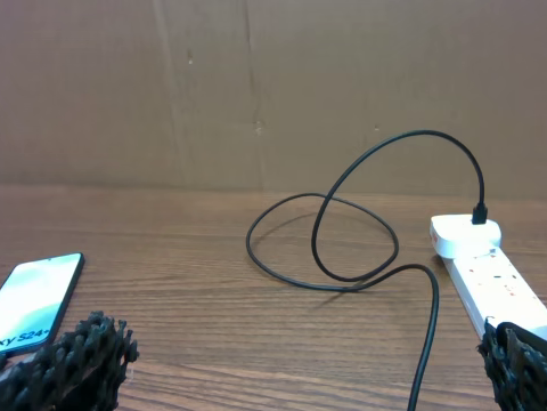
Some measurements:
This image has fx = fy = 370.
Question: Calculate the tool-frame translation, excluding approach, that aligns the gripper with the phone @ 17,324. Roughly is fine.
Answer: left 11 inches and down 7 inches

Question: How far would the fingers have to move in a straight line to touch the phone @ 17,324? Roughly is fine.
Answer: 16 inches

